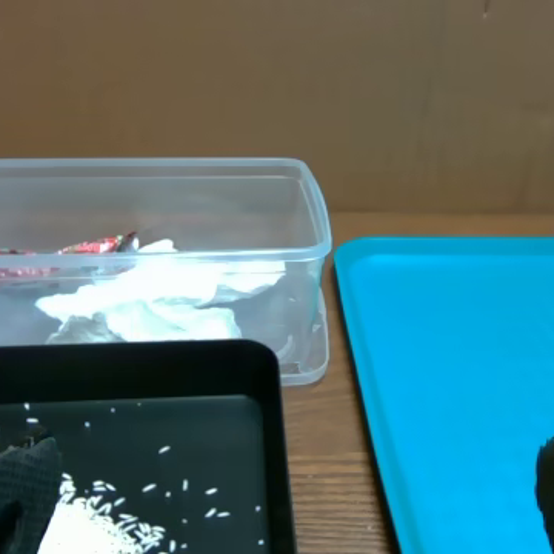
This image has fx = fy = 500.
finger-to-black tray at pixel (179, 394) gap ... 25 cm
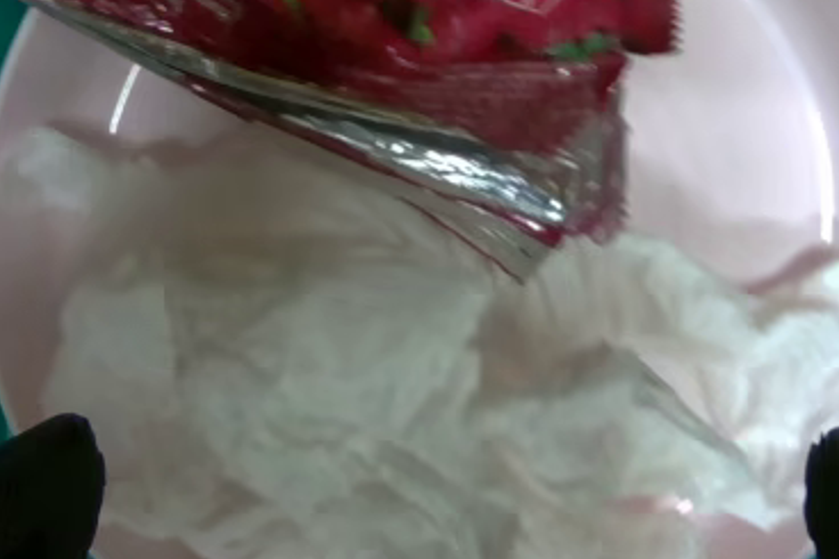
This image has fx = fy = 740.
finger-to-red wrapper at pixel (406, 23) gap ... 7 cm
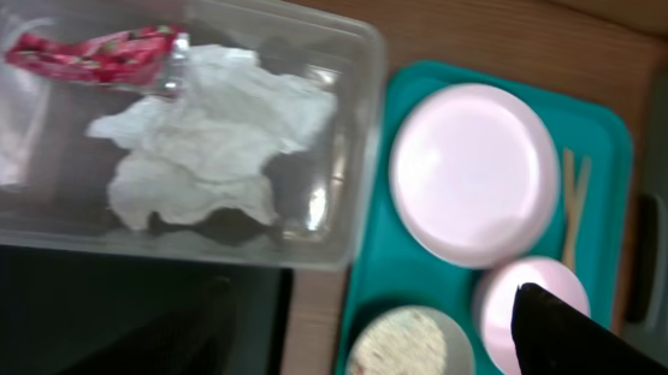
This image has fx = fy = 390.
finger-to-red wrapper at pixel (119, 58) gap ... 32 cm
